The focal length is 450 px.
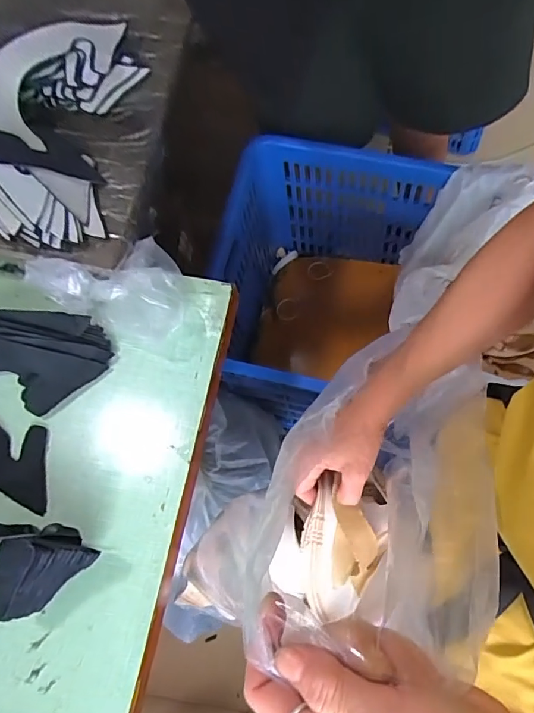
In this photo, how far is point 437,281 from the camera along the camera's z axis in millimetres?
753

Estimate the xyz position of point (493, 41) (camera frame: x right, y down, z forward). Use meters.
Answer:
(0.462, -0.612, 1.000)

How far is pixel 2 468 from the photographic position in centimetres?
50.9

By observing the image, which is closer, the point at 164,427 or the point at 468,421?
the point at 468,421

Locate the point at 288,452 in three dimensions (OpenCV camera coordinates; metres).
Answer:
(0.018, 0.081, 0.361)

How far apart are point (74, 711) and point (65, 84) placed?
2.176 ft

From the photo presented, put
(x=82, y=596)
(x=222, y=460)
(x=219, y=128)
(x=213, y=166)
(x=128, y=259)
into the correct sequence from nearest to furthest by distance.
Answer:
(x=82, y=596) → (x=128, y=259) → (x=222, y=460) → (x=219, y=128) → (x=213, y=166)

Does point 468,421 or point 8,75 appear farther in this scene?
point 8,75

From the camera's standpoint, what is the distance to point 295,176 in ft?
2.87

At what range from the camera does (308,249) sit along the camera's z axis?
41.47 inches

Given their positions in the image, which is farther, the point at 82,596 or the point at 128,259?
the point at 128,259

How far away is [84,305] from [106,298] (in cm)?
2.7

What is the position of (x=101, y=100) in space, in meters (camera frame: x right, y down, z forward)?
(-0.182, -0.278, 0.611)

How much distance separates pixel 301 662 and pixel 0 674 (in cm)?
41.8

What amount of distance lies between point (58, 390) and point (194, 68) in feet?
2.83

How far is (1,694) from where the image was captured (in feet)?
1.38

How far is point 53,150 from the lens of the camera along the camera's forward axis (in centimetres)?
57.4

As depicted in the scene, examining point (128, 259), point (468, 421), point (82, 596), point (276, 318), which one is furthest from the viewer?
point (276, 318)

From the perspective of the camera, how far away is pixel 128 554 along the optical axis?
18.08 inches

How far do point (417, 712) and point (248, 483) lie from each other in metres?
0.59

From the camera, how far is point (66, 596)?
451 mm

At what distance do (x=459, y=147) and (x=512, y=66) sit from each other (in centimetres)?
27.6

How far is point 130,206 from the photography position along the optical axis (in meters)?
0.56
